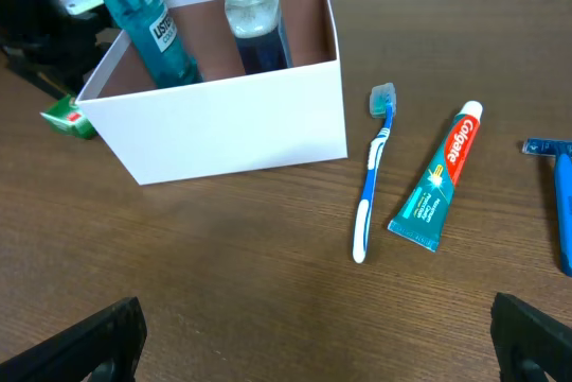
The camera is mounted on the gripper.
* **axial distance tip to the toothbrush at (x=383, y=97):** 0.260 m
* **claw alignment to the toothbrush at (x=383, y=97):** 0.069 m to the right, 0.016 m up
